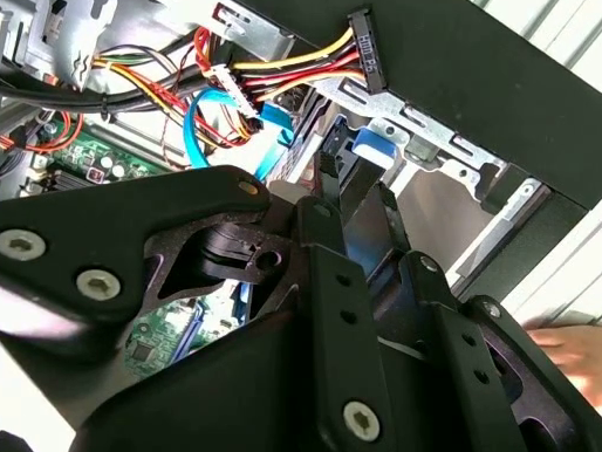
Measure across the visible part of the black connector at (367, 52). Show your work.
Real size ~ 2.4 cm
Opposite edges: (358, 10), (376, 93)
Size in pixels = sqrt((376 - 358)**2 + (93 - 10)**2) = 85 px
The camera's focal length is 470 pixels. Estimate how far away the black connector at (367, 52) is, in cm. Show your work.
Depth = focal length * real size / size in pixels = 470 * 2.4 / 85 = 13.3 cm
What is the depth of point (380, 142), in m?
0.18
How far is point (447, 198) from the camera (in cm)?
27.8
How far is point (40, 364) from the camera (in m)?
0.07
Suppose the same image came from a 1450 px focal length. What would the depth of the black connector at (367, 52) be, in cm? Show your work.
Depth = focal length * real size / size in pixels = 1450 * 2.4 / 85 = 40.9 cm
